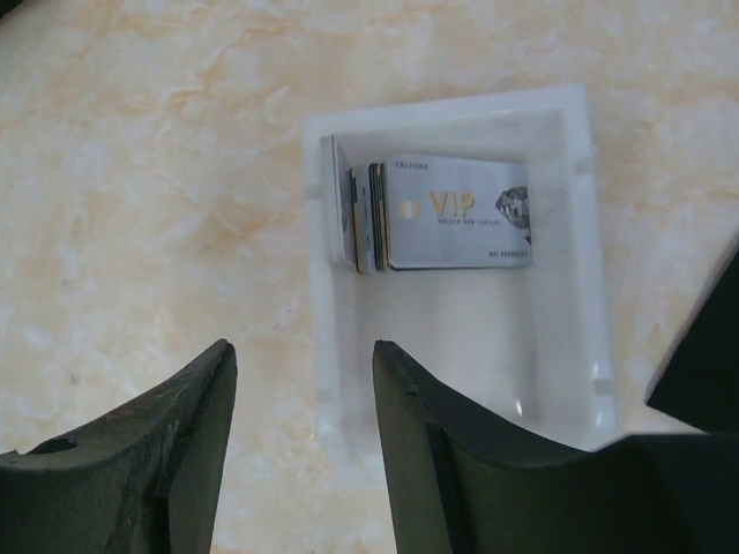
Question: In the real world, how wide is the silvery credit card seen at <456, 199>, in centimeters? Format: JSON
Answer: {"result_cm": 5.5}

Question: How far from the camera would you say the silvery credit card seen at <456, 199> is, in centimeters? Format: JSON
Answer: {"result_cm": 25.3}

